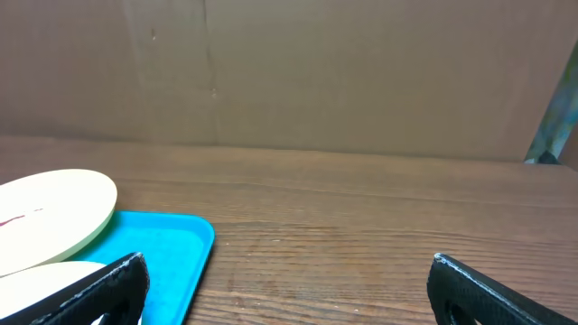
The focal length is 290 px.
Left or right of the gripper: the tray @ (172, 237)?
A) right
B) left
B)
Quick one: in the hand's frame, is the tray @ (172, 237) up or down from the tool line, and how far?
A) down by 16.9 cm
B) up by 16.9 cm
A)
